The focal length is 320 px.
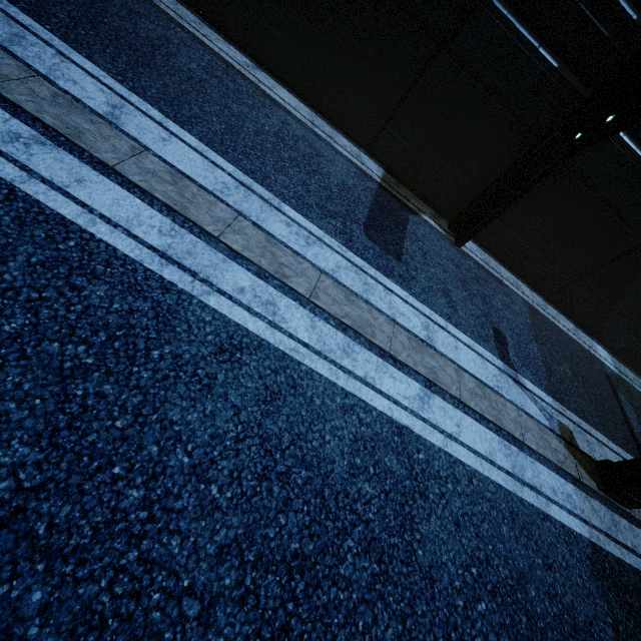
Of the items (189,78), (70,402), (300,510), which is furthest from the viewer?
(189,78)

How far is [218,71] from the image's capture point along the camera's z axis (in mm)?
5652

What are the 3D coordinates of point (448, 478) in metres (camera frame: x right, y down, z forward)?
(1.42, 1.76, 3.57)

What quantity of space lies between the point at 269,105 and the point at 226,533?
6676mm

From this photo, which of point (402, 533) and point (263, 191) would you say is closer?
point (402, 533)

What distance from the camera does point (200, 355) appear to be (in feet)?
9.25

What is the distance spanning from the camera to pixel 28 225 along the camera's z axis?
263cm

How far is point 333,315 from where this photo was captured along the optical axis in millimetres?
3949

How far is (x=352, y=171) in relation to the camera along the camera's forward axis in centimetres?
637

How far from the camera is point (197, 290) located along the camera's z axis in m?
3.14

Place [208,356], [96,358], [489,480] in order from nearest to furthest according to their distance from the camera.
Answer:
[96,358] → [208,356] → [489,480]

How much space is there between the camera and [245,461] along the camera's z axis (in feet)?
8.41

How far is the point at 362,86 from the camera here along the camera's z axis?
647 cm

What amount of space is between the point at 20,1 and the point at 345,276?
5.26 m

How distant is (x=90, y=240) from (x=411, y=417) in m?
3.71

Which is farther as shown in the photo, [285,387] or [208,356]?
[285,387]

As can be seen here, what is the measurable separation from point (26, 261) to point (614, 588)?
7.29m

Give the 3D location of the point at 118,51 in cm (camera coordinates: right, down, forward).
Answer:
(-280, -374, 445)

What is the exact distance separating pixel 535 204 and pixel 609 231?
1.71 m

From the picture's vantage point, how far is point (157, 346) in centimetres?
267

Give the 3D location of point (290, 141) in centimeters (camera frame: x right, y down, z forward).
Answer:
(-53, -318, 570)

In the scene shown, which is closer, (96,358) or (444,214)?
(96,358)

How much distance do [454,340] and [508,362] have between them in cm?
137
